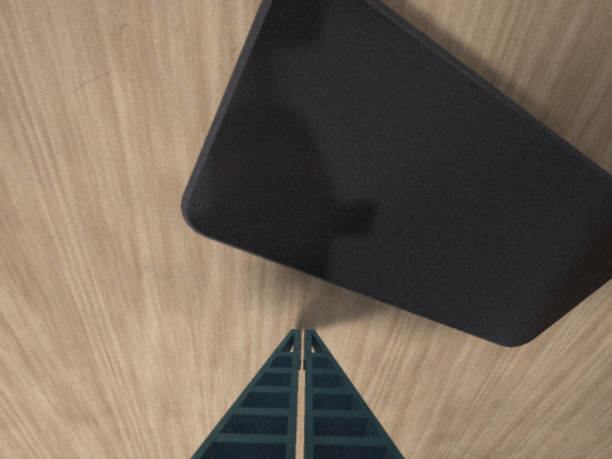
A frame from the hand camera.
<question>Need to know the nearer one: the phone at (x=399, y=175) or the spot at (x=80, y=452).</question>
<answer>the phone at (x=399, y=175)</answer>
<question>Which is the more distant of the spot at (x=161, y=406) and the spot at (x=442, y=431)?</question>
<answer>the spot at (x=442, y=431)</answer>
<question>Estimate depth: the spot at (x=229, y=376). Roughly is fine.</question>
<answer>154 millimeters</answer>
